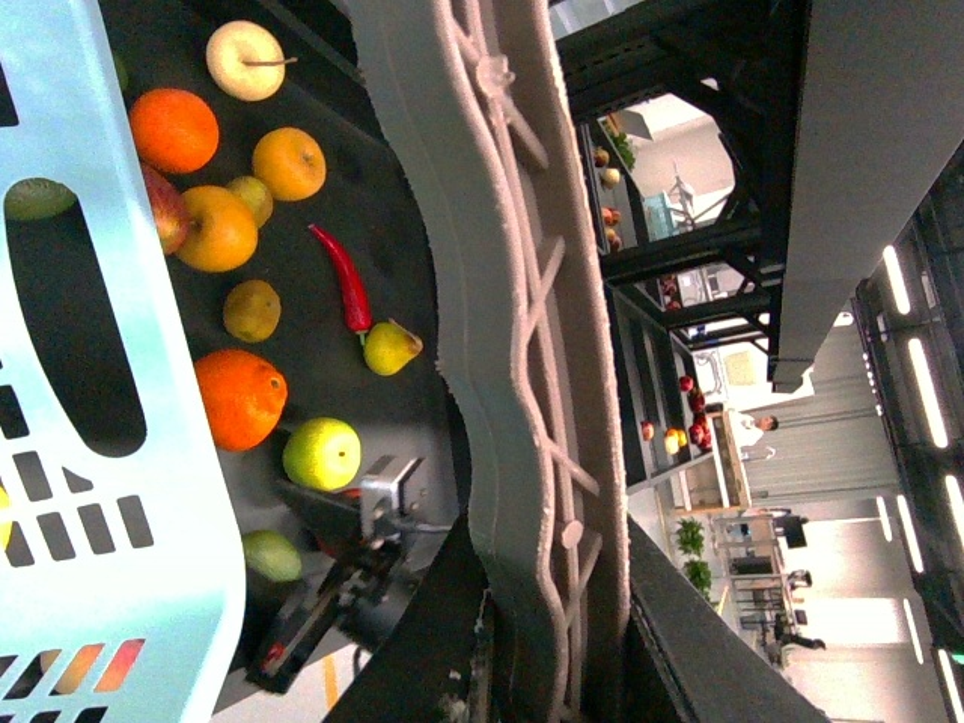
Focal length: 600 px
If the camera were level and pointing due north, would the orange fruit near <172, 124> be toward the east or west?
west
If the camera pans steadily, which direction, right or left, keeps the lemon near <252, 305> in view the longest?
left
